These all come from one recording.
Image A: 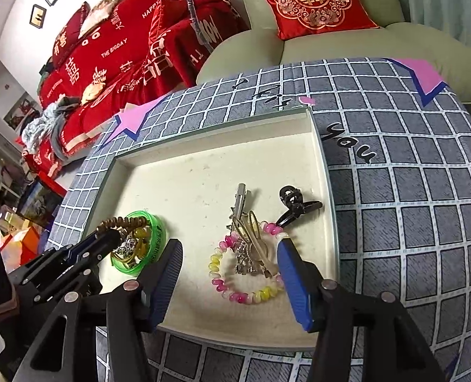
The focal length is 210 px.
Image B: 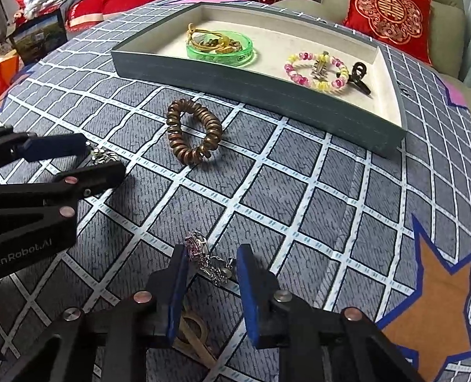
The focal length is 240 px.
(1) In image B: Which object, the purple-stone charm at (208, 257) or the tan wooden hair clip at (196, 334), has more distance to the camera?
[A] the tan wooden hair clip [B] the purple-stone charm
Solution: B
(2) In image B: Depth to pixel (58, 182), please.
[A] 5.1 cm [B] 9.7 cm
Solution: B
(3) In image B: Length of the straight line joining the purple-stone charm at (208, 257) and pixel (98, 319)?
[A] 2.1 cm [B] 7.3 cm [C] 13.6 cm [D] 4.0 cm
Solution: B
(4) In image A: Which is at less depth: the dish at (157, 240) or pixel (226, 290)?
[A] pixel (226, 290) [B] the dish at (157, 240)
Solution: A
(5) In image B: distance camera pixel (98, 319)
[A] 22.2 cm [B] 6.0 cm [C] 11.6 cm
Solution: B
